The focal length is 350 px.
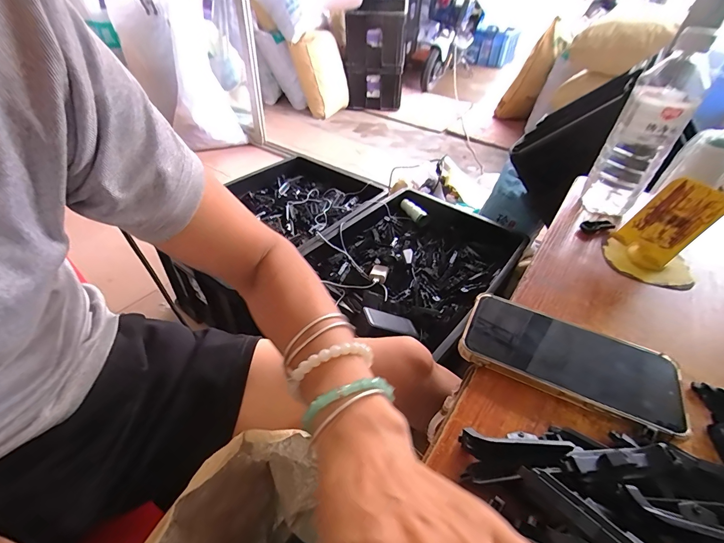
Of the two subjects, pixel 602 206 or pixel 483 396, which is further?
pixel 602 206

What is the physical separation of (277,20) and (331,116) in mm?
679

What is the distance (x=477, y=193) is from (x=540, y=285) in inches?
42.01

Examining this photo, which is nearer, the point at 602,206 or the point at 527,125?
the point at 602,206

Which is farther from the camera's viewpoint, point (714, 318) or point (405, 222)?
point (405, 222)

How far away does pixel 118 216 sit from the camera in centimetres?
21.4

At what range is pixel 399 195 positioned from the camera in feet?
3.644

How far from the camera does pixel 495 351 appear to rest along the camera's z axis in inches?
11.78

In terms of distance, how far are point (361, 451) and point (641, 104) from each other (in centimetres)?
49.3

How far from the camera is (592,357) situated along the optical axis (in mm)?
300

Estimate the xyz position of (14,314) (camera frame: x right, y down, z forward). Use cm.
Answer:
(-16.5, 2.0, 16.6)

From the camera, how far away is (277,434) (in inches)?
10.43

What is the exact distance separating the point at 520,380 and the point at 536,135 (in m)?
0.858

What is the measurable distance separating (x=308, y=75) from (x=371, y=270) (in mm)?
2084

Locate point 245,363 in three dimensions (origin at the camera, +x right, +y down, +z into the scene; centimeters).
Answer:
(-12.6, 10.0, 38.1)

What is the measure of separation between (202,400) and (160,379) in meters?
0.047

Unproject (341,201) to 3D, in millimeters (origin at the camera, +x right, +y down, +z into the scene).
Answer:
(-67, -226, 1132)

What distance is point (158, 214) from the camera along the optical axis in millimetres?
226

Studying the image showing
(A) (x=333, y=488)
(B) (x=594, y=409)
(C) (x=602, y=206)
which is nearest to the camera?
(A) (x=333, y=488)

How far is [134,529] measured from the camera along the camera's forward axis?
0.382 m

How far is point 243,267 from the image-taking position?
0.928ft

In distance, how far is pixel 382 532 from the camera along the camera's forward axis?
13.2 cm

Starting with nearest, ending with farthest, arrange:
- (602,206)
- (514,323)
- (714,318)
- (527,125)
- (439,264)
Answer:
(514,323)
(714,318)
(602,206)
(439,264)
(527,125)
